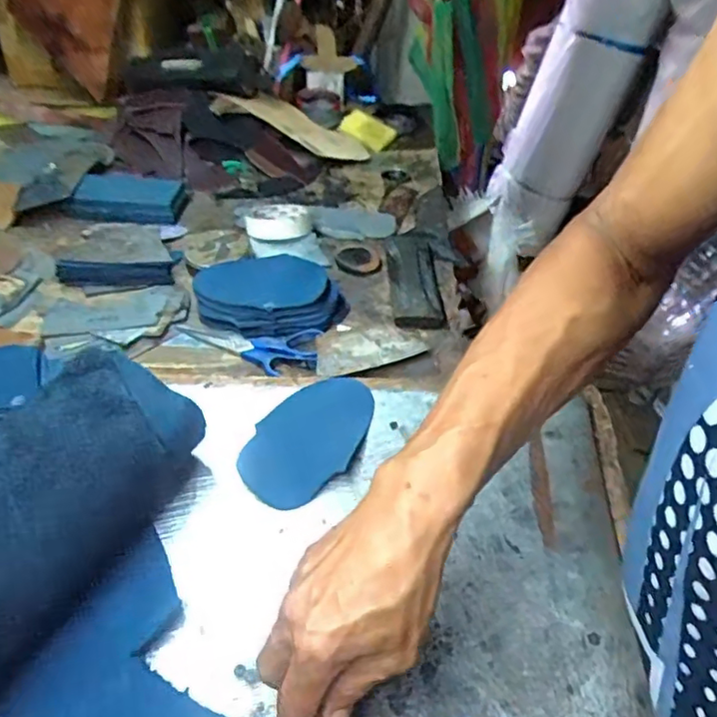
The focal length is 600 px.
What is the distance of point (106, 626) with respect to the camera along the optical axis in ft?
1.242

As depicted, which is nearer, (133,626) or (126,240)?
(133,626)

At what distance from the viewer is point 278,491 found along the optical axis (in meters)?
0.466

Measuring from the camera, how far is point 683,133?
28.8 centimetres

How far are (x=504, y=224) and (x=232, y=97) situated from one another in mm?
503

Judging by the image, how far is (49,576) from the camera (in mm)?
370

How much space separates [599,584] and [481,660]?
9.6cm

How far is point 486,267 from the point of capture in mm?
1096

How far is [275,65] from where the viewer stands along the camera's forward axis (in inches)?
39.16

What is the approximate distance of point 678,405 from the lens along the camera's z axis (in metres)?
0.270

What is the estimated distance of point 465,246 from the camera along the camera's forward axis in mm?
1282

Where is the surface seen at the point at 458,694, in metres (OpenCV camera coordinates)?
(0.062, 0.207, 0.371)

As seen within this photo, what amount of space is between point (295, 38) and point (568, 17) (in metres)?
1.106

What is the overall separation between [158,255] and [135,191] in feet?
0.692

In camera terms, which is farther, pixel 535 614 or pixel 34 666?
pixel 535 614

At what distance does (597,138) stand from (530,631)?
78.03 inches

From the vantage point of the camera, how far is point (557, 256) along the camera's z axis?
37.3 centimetres

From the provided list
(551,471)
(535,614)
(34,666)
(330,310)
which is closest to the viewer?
(34,666)

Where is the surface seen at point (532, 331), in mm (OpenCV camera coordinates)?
(103, -16, 356)

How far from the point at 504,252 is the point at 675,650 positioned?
0.841m

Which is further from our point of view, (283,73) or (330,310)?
(283,73)

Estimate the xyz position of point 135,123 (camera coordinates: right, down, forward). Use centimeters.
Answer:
(-33.4, -35.1, 89.9)

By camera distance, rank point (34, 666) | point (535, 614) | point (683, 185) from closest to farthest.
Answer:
point (683, 185)
point (34, 666)
point (535, 614)
